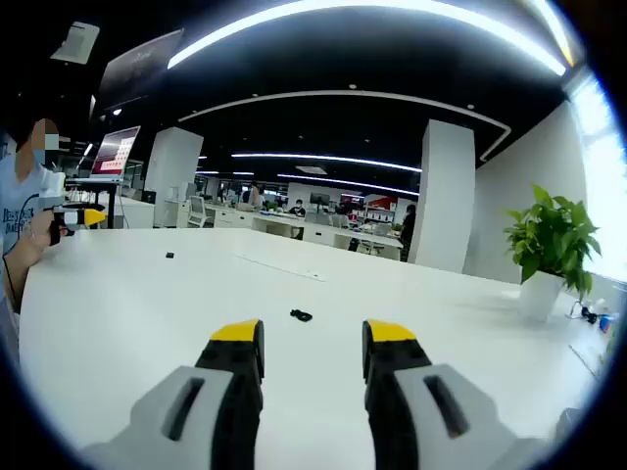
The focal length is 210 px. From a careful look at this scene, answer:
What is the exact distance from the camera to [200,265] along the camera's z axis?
413 millimetres

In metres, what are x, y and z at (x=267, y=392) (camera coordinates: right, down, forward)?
(-0.038, 0.136, 0.134)

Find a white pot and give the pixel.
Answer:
(542, 294)

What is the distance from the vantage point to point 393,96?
78.17 inches

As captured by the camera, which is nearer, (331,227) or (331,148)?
(331,227)

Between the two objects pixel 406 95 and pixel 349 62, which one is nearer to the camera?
pixel 349 62

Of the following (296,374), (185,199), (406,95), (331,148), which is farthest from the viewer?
(331,148)

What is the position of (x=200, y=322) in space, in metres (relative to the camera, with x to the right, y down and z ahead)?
(-0.140, 0.112, 0.211)

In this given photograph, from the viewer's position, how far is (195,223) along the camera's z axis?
3.144 meters

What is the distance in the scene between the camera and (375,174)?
13.121 ft

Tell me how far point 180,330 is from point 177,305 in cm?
6.3

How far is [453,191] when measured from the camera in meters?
2.035

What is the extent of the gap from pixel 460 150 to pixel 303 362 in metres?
2.828

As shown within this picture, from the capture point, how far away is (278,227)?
3.164 metres

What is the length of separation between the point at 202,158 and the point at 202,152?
0.580ft

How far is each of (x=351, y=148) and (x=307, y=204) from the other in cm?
148.1

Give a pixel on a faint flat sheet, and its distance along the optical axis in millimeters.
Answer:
(280, 266), 546 millimeters

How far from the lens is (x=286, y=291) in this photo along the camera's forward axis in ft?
1.255

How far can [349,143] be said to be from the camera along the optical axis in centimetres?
380.0
